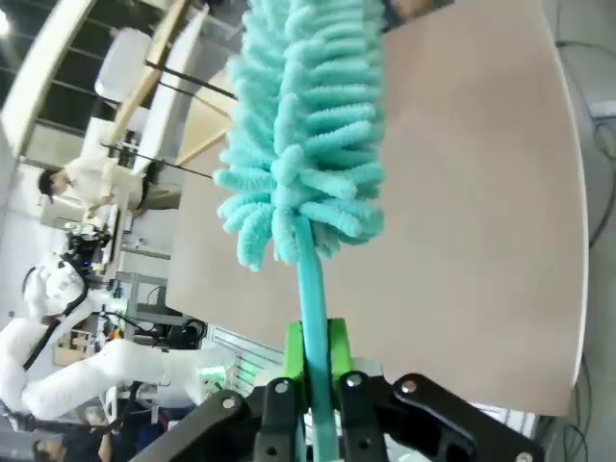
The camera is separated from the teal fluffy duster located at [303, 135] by 5 in.
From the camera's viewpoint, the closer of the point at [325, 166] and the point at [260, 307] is the point at [325, 166].
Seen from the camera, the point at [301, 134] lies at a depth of 5 in.
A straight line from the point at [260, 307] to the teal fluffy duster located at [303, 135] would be 27 in long.
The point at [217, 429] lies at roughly 4 in from the camera.
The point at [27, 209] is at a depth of 151 in.
